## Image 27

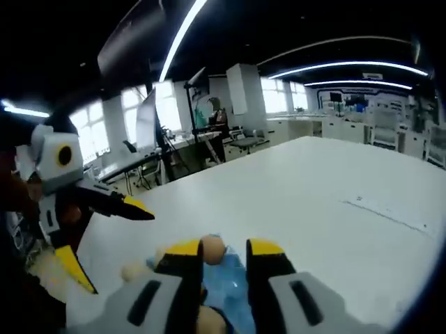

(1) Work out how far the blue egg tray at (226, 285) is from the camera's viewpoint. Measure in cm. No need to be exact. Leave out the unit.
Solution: 12
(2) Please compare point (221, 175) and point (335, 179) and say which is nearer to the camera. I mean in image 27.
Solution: point (335, 179)
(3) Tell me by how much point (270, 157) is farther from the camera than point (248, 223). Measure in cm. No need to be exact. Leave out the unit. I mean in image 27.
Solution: 33
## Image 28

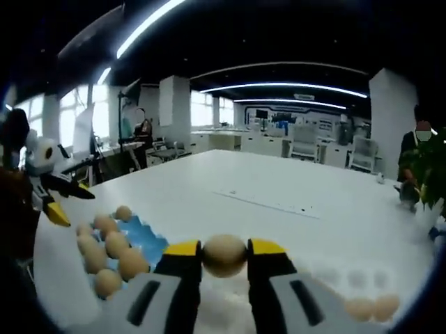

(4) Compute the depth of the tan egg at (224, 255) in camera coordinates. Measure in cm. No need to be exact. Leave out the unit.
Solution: 10
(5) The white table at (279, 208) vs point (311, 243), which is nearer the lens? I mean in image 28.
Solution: point (311, 243)
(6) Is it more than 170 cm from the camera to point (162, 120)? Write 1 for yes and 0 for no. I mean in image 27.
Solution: 1
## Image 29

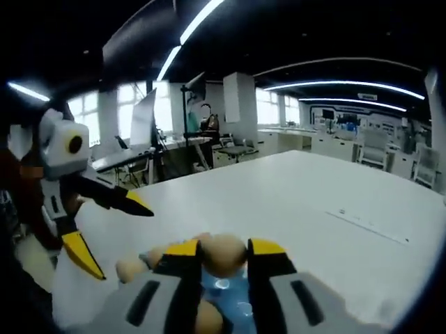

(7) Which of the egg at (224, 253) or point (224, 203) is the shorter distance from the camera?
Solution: egg at (224, 253)
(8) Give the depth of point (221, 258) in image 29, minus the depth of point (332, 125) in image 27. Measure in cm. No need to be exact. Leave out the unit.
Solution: -173
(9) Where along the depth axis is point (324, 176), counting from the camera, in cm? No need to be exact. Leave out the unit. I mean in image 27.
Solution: 33
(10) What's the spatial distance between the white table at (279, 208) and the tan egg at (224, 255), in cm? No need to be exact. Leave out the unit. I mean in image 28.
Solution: 28
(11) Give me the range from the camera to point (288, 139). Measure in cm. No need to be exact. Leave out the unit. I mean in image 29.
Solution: 296
